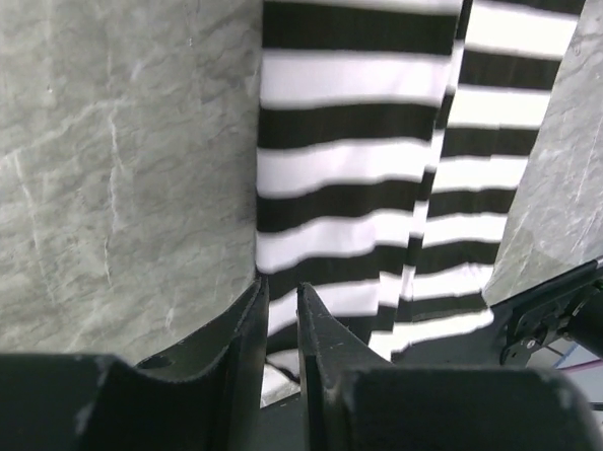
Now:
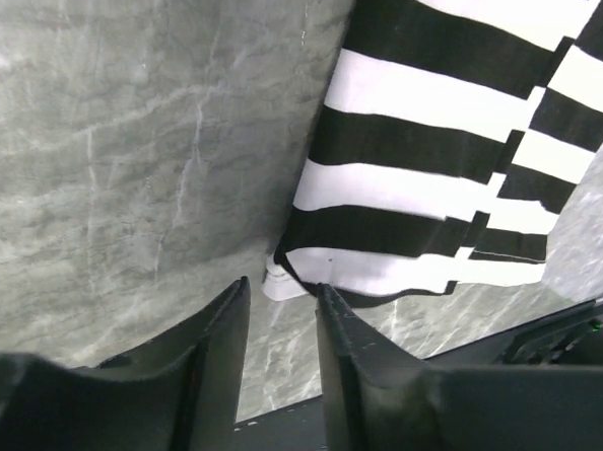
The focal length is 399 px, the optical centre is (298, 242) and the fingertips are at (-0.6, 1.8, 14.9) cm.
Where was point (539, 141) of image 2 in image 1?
[473, 100]
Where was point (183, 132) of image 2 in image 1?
[101, 144]
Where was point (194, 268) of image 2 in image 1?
[144, 268]
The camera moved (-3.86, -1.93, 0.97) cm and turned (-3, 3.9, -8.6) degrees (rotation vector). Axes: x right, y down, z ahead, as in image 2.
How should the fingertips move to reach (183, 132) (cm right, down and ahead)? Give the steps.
Same point in image 1: (101, 144)
Lens distortion: small
Corrected for the turn = (101, 144) rotated by (3, -3.9, 8.6) degrees = (82, 85)
Shift in x = 82 − 183 = -101 px
Pixels from centre = 82 − 298 = -216 px
Depth = (focal length × move right − pixels from centre × move ahead) ÷ shift = (399 × (-3.86) − (-216) × 0.97) ÷ (-101) = (-1540.14 − (-209.52)) ÷ (-101) = -1330.62 ÷ (-101) = 13.2 cm
Right of the camera = (x − centre x) × depth ÷ focal length = (183 − 298) × 13.2 ÷ 399 = -3.8 cm
Down from the camera = (y − centre y) × depth ÷ focal length = (132 − 242) × 13.2 ÷ 399 = -3.6 cm
From the fingertips = (right, down, depth) − fingertips = (-3.8, -3.6, 13.2) − (-0.6, 1.8, 14.9) = (-3.2, -5.4, -1.7) cm
Between the fingers? no
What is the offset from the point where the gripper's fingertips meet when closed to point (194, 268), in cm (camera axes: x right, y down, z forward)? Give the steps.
Same point in image 1: (144, 268)
Lens distortion: small
Corrected for the turn = (144, 268) rotated by (3, -3.9, 8.6) degrees = (111, 222)
Shift in x = 111 − 194 = -83 px
Pixels from centre = 111 − 298 = -187 px
Depth = (focal length × move right − pixels from centre × move ahead) ÷ shift = (399 × (-3.86) − (-187) × 0.97) ÷ (-83) = (-1540.14 − (-181.39)) ÷ (-83) = -1358.75 ÷ (-83) = 16.4 cm
Right of the camera = (x − centre x) × depth ÷ focal length = (194 − 298) × 16.4 ÷ 399 = -4.3 cm
Down from the camera = (y − centre y) × depth ÷ focal length = (268 − 242) × 16.4 ÷ 399 = 1.1 cm
From the fingertips = (right, down, depth) − fingertips = (-4.3, 1.1, 16.4) − (-0.6, 1.8, 14.9) = (-3.7, -0.7, 1.5) cm
Between the fingers? maybe
